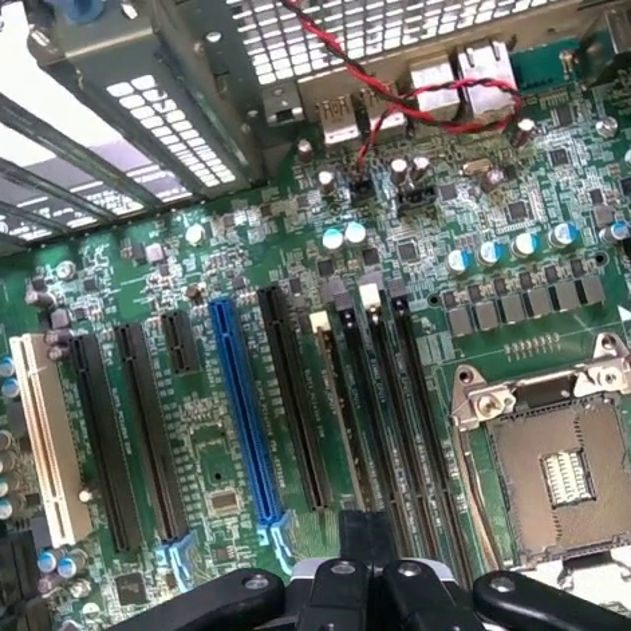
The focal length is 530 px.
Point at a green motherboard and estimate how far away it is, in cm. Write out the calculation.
Position in the image: (181, 277)
Edges: (320, 154), (445, 561)
Size in pixels = √((445 - 320)² + (561 - 154)²) = 426 px
Physical size ≈ 17.2 cm
Distance from the camera = focal length × physical size / size in pixels = 530 × 17.2 / 426 = 21.4 cm
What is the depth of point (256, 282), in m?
0.22
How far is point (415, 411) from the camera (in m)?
0.21
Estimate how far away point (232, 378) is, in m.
0.21
